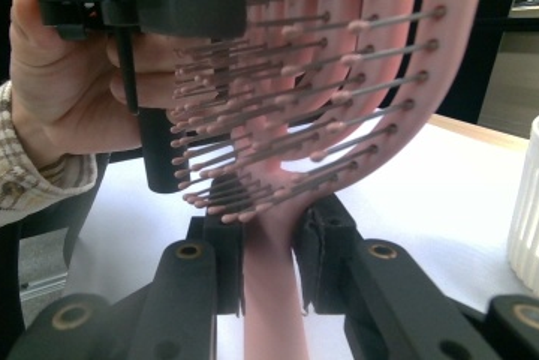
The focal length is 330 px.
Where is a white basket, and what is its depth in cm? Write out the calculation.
Position in the image: (532, 233)
Edges: (532, 125), (532, 290)
Apparent span = 290 - 125 = 165 px
Actual span: about 10.3 cm
Distance from the camera = focal length * actual span / apparent span = 330 * 10.3 / 165 = 20.6 cm
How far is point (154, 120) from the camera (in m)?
0.163
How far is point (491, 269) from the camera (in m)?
0.232
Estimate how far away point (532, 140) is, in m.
0.195
